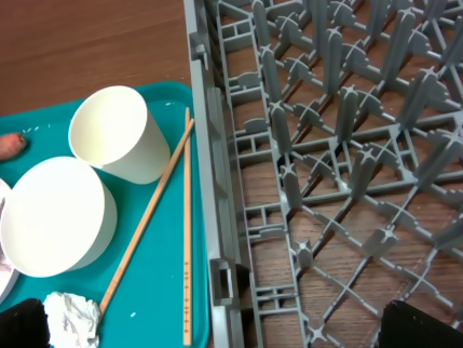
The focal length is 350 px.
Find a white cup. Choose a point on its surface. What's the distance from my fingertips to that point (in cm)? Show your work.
Where the fingertips would meet: pixel (212, 318), depth ≈ 9.5 cm
White cup: pixel (106, 144), depth ≈ 34.5 cm
Forward = object depth − fingertip depth = 34.5 − 9.5 = 25.0 cm
Right of the fingertips ≈ -10.5 cm
Down from the fingertips ≈ -8.0 cm
Distance = √(forward² + right² + down²) = √(25.0² + (-10.5)² + (-8.0)²) = 28.3 cm
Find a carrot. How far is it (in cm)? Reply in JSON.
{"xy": [5, 147], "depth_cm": 41.7}
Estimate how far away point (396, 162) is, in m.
0.29
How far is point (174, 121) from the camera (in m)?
0.39
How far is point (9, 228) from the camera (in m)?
0.35
